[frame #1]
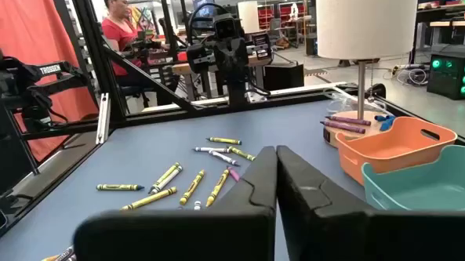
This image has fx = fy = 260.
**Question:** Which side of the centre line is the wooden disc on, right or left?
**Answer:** right

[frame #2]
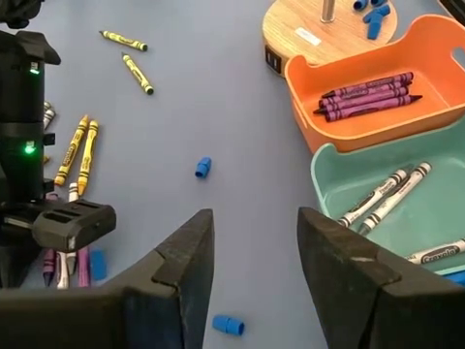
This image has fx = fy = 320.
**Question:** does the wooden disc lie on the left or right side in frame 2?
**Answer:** right

